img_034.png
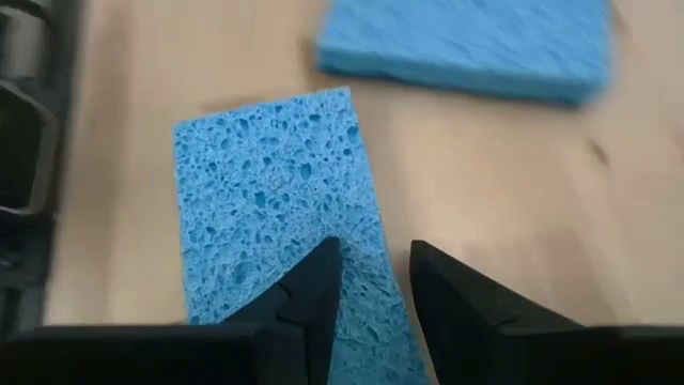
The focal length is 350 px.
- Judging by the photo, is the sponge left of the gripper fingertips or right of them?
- Right
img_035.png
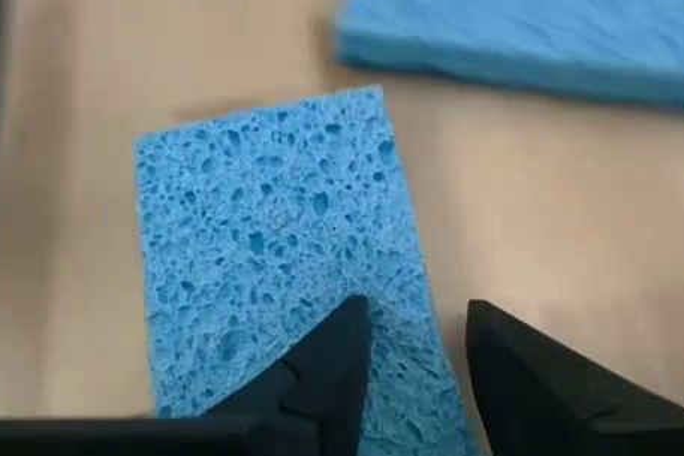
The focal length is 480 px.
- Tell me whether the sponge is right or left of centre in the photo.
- Right
